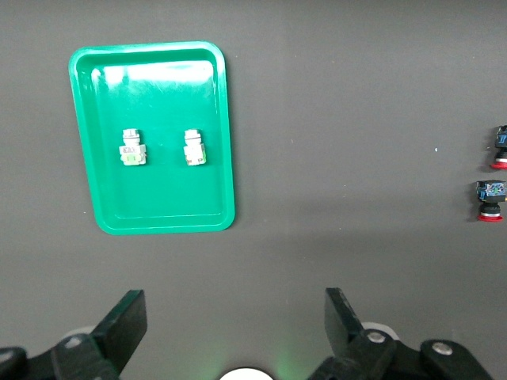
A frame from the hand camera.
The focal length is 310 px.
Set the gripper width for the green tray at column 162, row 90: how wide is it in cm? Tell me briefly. About 26.2 cm across.
